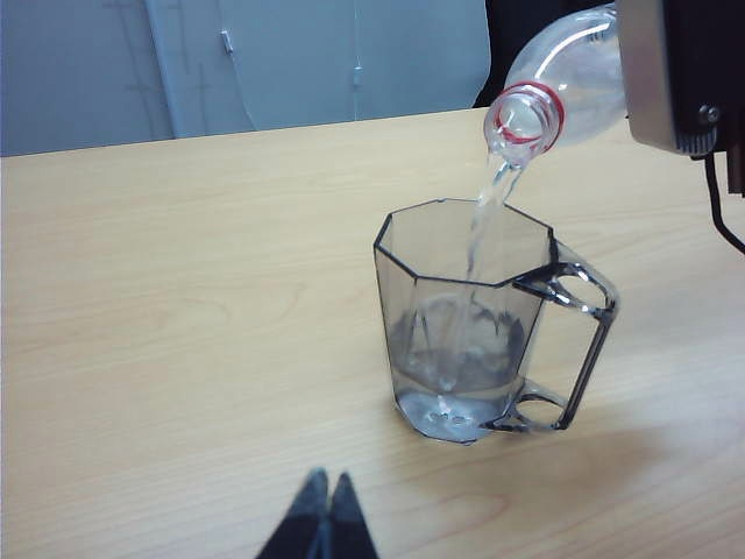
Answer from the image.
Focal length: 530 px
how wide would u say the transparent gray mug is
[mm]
Roughly 100 millimeters.
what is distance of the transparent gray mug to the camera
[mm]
Roughly 231 millimeters.
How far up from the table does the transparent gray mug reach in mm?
Roughly 102 millimeters.
